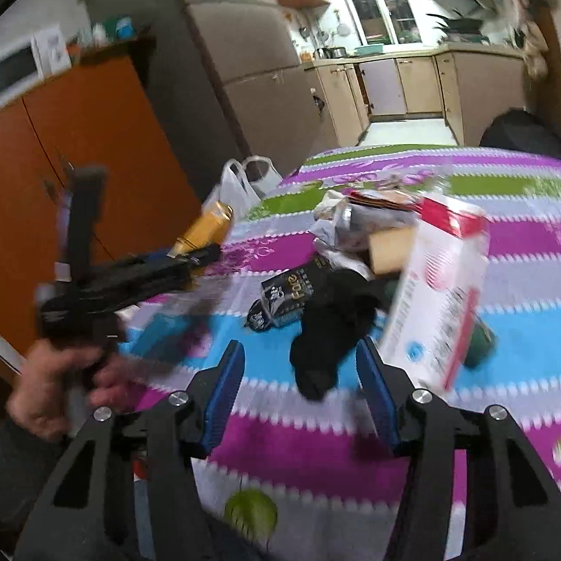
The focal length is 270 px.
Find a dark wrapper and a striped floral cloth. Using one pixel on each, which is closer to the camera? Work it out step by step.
Dark wrapper: pixel (286, 295), depth: about 21.8 cm
Striped floral cloth: pixel (517, 272), depth: about 17.5 cm
Comparison: 17.5 < 21.8
Closer: striped floral cloth
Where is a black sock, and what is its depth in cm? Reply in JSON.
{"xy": [329, 334], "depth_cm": 16.3}
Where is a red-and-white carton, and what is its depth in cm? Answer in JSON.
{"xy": [438, 290], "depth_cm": 13.6}
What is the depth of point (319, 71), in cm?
127.3
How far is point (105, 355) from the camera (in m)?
0.161
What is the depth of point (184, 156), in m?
0.880
